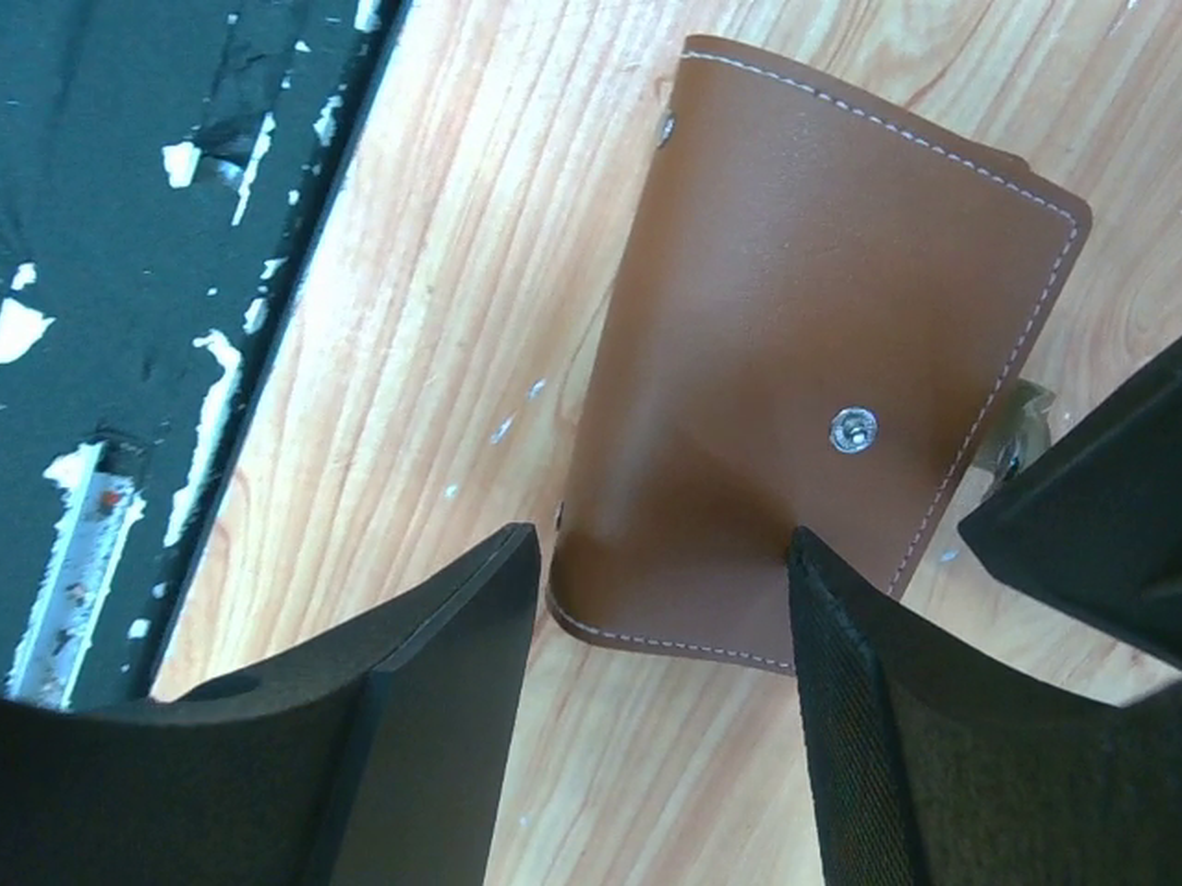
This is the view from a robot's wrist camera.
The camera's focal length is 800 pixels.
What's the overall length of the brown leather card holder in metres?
0.105
